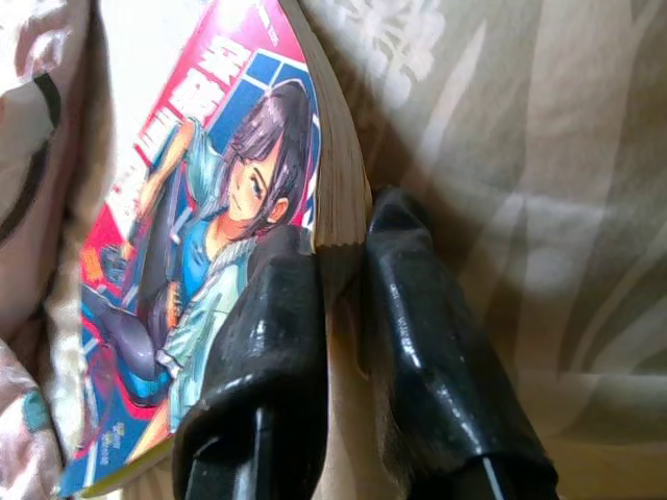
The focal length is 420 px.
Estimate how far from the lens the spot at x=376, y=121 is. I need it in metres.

0.109 m

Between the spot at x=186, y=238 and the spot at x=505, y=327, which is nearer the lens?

the spot at x=505, y=327

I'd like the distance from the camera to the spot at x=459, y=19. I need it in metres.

0.092 m

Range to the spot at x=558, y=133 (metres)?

0.079 m

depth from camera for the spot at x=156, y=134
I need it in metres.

0.212 m

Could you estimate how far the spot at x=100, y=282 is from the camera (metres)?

0.231 m

